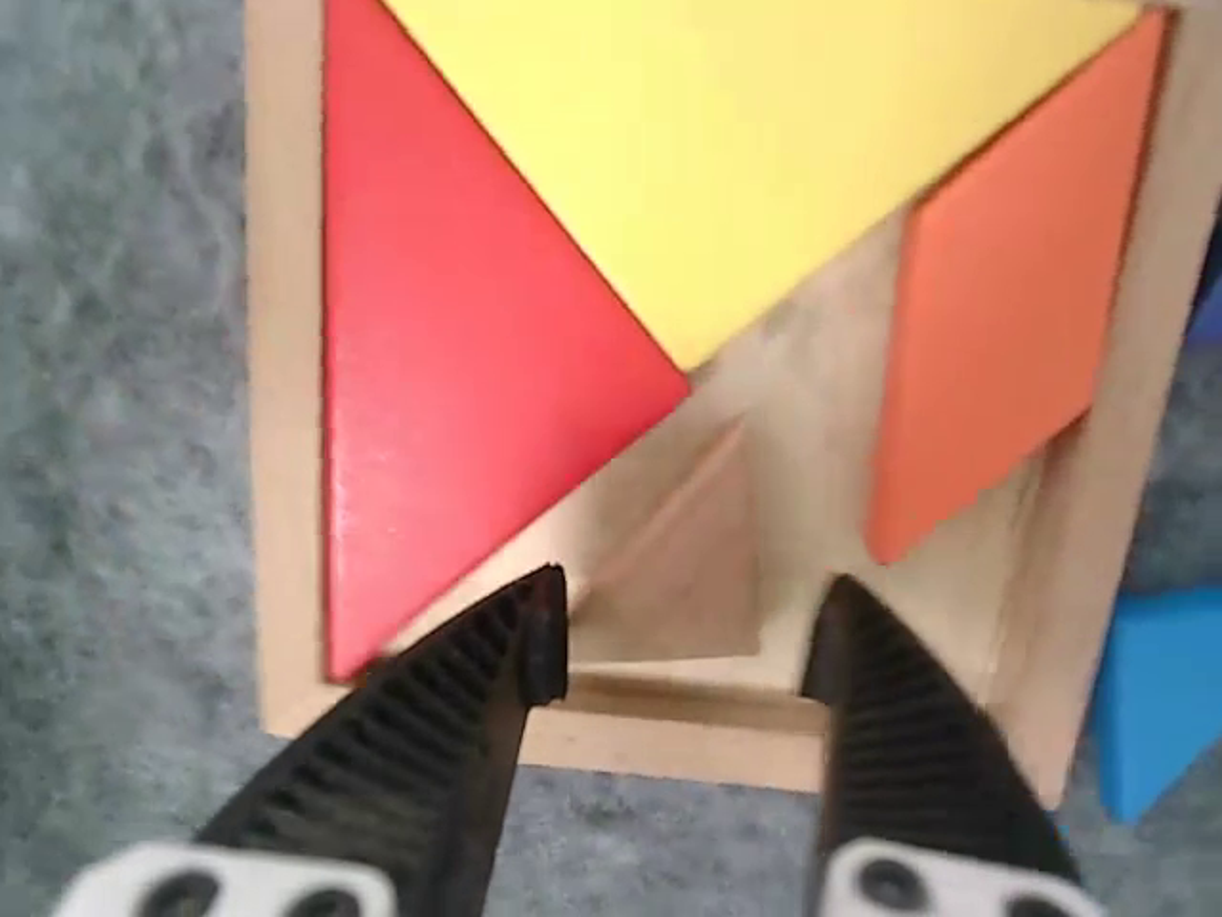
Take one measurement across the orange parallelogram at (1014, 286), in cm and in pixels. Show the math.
Actual span ≈ 2.7 cm
Edges: (902, 262), (1111, 307)
Span in pixels = √((1111 − 902)² + (307 − 262)²) = 214 px
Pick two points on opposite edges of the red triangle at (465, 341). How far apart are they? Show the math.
Actual span ≈ 4.6 cm
Edges: (325, 341), (653, 341)
Span in pixels = 653 − 325 = 328 px
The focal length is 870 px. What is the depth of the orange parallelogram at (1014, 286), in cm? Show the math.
Depth = focal length × actual span ÷ span in pixels = 870 × 2.7 ÷ 214 = 11.0 cm
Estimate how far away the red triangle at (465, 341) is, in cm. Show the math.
Depth = focal length × actual span ÷ span in pixels = 870 × 4.6 ÷ 328 = 12.2 cm
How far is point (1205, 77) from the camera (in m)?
0.10
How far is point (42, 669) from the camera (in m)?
0.14
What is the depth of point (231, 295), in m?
0.13
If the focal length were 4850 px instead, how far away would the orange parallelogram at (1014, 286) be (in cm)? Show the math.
Depth = focal length × actual span ÷ span in pixels = 4850 × 2.7 ÷ 214 = 61.2 cm
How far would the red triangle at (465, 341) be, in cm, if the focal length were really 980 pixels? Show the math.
Depth = focal length × actual span ÷ span in pixels = 980 × 4.6 ÷ 328 = 13.7 cm
